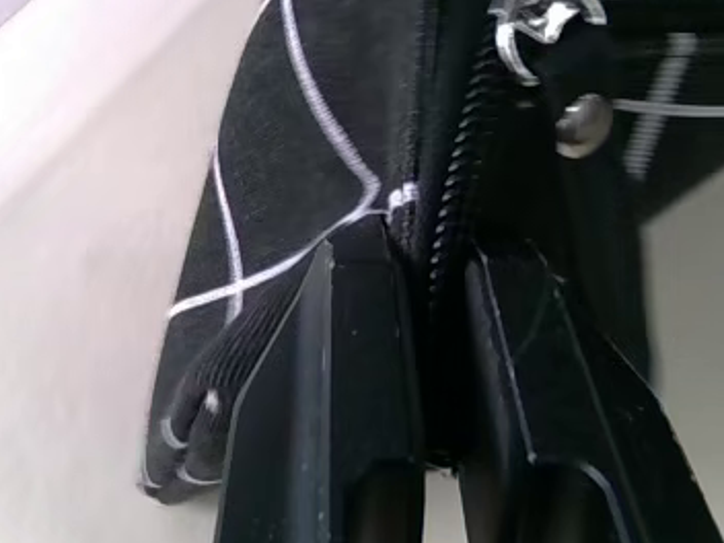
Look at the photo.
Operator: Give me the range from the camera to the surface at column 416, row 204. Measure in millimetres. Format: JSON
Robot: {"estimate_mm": 80}
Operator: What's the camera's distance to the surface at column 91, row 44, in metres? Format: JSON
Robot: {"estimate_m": 0.240}
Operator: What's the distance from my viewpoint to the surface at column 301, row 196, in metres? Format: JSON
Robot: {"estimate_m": 0.124}
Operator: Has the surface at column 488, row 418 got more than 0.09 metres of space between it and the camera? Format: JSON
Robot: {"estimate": false}
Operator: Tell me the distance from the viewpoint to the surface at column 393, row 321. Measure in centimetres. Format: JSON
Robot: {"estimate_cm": 7.0}
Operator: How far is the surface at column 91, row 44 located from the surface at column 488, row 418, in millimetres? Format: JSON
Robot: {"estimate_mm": 212}
